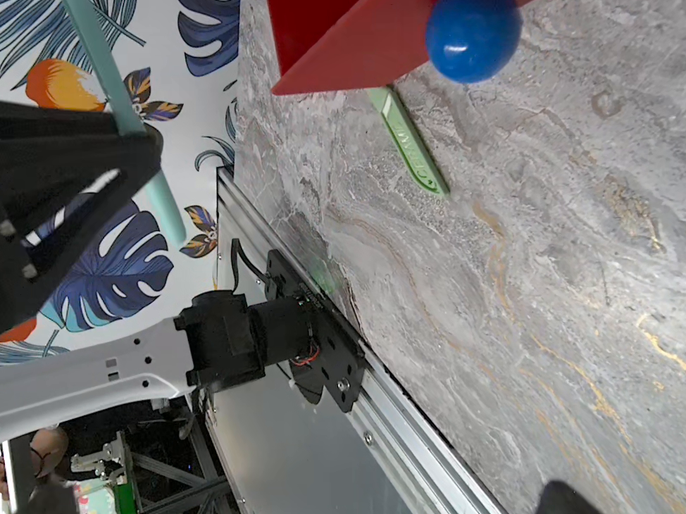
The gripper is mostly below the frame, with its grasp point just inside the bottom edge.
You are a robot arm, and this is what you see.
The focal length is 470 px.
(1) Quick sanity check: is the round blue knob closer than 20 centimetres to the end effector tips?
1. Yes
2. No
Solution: 1
